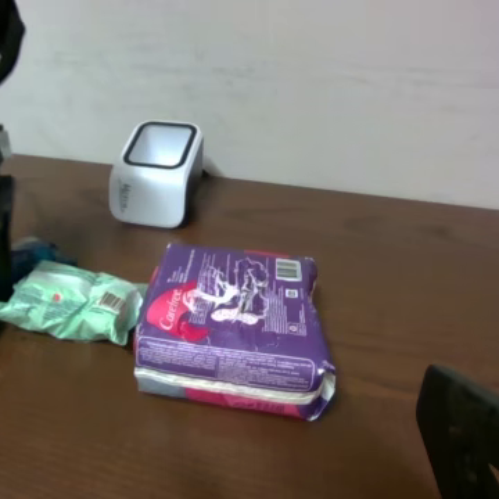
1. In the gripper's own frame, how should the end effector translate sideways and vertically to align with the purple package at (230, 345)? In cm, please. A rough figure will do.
Right: 3 cm, down: 10 cm.
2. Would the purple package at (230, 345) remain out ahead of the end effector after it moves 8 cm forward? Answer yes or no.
Yes.
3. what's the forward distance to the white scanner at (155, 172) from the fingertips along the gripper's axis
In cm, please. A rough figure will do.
40 cm.
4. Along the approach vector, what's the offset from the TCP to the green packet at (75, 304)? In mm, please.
218 mm.
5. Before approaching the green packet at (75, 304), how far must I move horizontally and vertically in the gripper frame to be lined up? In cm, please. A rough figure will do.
Left: 8 cm, down: 11 cm.
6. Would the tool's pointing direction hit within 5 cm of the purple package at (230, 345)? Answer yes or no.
No.
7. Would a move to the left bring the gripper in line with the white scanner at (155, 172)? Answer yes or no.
Yes.
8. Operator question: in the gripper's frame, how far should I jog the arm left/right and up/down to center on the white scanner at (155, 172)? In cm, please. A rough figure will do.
Left: 3 cm, down: 5 cm.
